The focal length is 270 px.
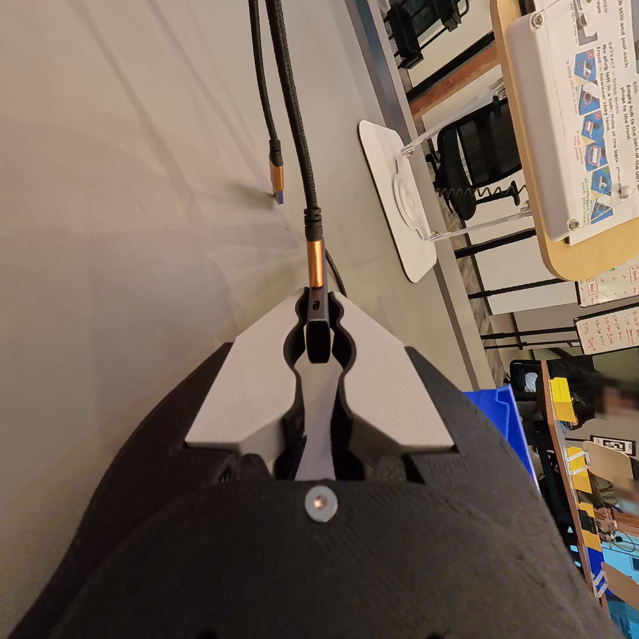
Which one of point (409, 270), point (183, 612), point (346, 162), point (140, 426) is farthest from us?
point (409, 270)

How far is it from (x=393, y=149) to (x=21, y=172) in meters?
0.44

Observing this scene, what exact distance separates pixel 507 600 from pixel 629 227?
46.2cm

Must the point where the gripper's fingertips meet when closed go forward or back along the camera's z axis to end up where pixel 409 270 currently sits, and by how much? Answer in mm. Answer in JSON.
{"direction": "forward", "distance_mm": 228}

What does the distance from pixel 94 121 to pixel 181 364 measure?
0.399ft

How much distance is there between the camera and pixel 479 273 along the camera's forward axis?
434.4 centimetres

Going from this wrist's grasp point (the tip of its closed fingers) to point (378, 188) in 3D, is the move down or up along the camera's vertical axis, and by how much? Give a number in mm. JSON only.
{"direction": "up", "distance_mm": 156}

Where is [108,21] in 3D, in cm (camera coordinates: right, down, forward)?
(-10.9, -15.4, 13.9)

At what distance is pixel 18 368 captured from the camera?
96 millimetres

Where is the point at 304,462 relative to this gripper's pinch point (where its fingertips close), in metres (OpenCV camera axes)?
(-0.011, 0.114, 0.034)

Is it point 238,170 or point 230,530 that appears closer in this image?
point 230,530

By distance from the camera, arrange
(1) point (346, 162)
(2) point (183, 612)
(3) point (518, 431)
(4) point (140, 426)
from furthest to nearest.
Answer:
(1) point (346, 162) → (3) point (518, 431) → (4) point (140, 426) → (2) point (183, 612)

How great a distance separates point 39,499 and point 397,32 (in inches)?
104.19

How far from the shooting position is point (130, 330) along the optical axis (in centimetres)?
12.3

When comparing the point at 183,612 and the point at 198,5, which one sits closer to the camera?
the point at 183,612

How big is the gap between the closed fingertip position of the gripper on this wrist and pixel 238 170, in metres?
0.11

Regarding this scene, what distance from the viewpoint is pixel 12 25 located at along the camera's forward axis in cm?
11.0

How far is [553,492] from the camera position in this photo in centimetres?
206.3

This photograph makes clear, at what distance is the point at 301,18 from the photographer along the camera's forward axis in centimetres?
28.2

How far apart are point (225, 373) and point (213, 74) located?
0.705ft

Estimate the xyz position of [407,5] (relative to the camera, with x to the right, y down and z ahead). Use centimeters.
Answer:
(59.0, -209.4, 179.0)

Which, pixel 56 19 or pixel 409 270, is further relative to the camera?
pixel 409 270

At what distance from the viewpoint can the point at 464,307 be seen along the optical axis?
598 mm

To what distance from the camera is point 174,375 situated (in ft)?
0.44

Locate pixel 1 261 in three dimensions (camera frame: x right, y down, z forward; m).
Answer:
(-0.115, -0.021, 0.097)

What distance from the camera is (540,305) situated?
4049 mm

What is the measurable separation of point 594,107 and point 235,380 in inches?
17.40
